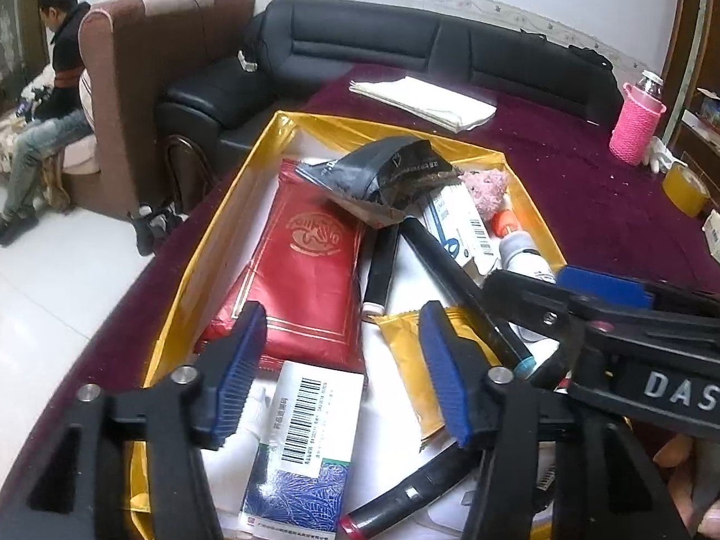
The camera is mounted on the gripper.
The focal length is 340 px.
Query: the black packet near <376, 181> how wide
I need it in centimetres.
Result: Maybe 5.6 cm.
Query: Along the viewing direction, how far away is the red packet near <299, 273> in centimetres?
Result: The red packet near <299, 273> sits about 18.0 cm away.
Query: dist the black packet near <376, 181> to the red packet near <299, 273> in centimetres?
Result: Approximately 7.2 cm.
